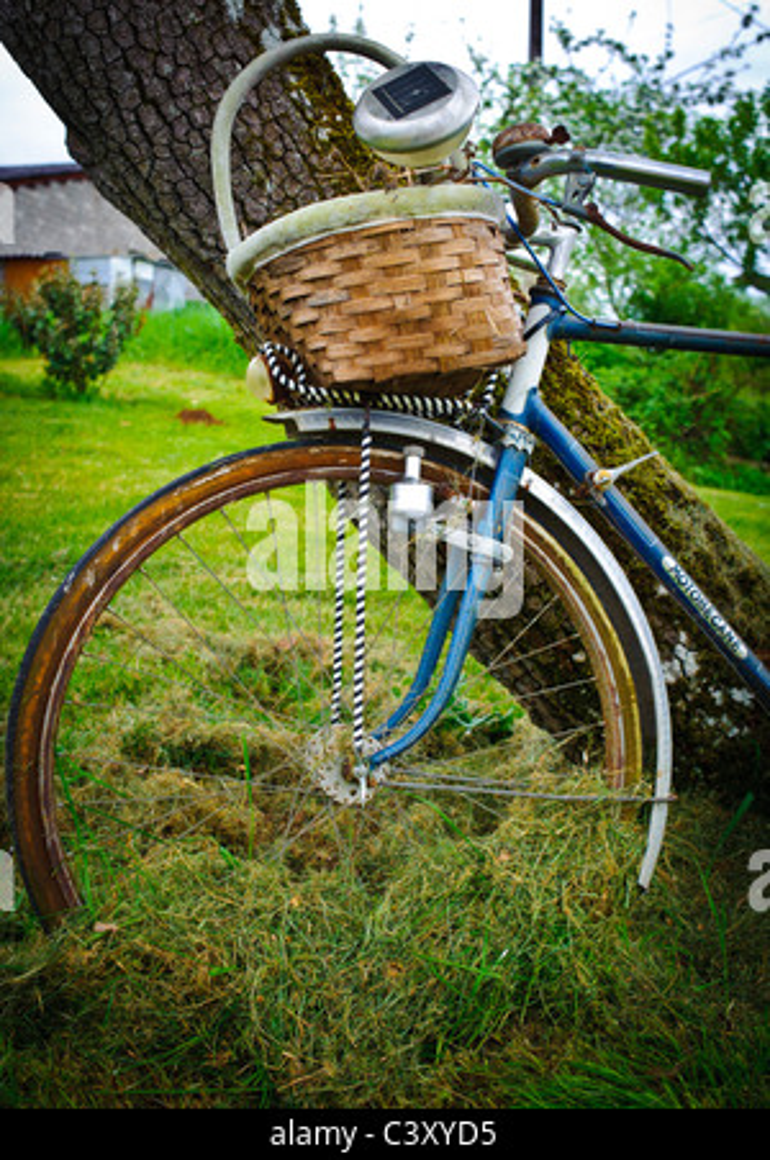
Between the brake lever and the wicker picnic basket, the one closer to the camera is the wicker picnic basket.
The distance between the lens and the wheel hub is 1.2 metres.
The distance separating the wheel hub at column 340, row 766 and the wicker picnic basket at column 388, row 288 is roughly 0.5 metres.
The direct distance between the brake lever at column 619, row 234 and pixel column 599, row 581 works out to 0.4 metres.
In this image, the depth of pixel column 599, row 581 is roughly 1.3 metres.
Looking through the camera, pixel column 332, row 894 is about 1.3 metres away.
As far as I can tell, pixel column 391, row 445 is 1.2 metres from the camera.
